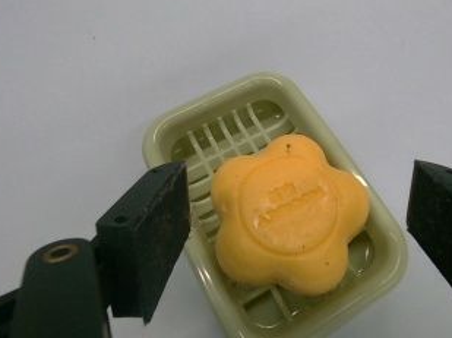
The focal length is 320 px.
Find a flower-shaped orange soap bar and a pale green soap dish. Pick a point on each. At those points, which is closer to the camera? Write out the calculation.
Flower-shaped orange soap bar: at (291, 204), depth ≈ 11.2 cm
Pale green soap dish: at (227, 123), depth ≈ 17.3 cm
Comparison: 11.2 < 17.3
Closer: flower-shaped orange soap bar
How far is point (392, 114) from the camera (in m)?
0.196
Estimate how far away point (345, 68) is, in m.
0.211
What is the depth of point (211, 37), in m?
0.221
